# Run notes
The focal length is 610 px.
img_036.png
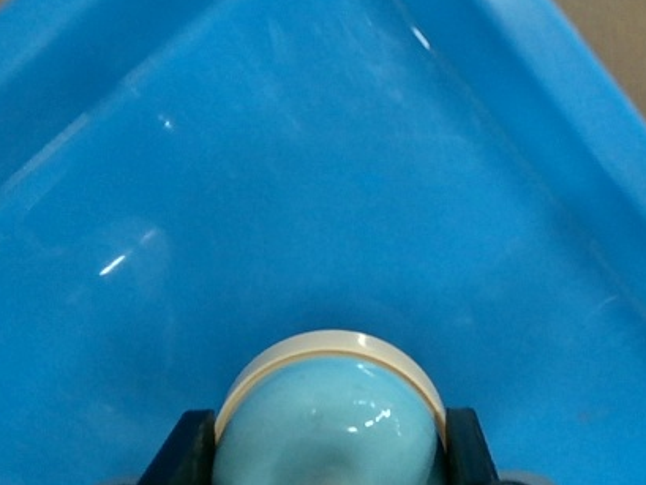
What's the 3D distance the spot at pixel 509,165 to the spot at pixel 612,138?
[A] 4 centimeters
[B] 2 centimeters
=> [A] 4 centimeters
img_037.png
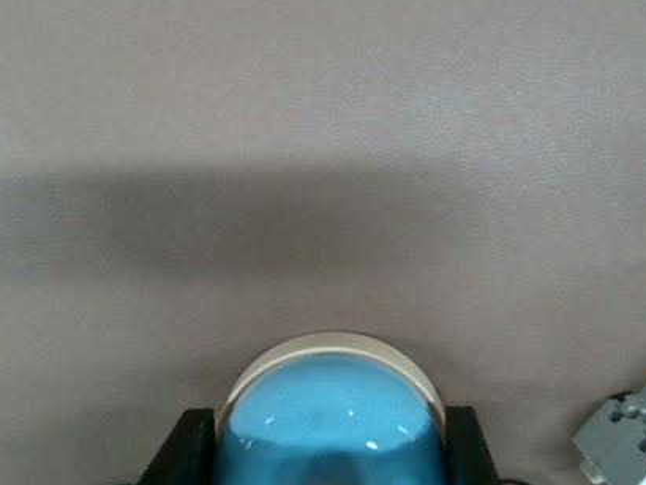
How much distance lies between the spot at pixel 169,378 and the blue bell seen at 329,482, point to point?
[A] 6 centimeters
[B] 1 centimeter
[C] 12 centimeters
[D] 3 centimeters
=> [A] 6 centimeters
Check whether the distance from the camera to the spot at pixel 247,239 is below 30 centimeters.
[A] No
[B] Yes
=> [B] Yes
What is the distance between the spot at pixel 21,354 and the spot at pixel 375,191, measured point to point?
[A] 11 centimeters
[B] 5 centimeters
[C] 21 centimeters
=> [A] 11 centimeters
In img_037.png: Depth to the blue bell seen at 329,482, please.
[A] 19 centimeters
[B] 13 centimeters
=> [B] 13 centimeters
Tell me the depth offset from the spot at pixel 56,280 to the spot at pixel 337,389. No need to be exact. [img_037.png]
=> -3 centimeters
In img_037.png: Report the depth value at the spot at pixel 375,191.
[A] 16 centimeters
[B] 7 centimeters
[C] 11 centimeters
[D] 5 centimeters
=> [A] 16 centimeters
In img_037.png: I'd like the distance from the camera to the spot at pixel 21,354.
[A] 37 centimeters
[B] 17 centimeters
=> [B] 17 centimeters
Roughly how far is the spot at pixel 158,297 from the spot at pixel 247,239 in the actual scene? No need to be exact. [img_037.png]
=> 3 centimeters
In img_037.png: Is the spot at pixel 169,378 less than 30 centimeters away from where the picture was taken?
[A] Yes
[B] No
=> [A] Yes
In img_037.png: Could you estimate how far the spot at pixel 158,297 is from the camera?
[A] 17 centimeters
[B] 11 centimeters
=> [A] 17 centimeters
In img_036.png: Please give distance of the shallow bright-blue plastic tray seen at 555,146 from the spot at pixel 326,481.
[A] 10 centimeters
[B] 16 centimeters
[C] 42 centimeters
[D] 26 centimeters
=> [A] 10 centimeters
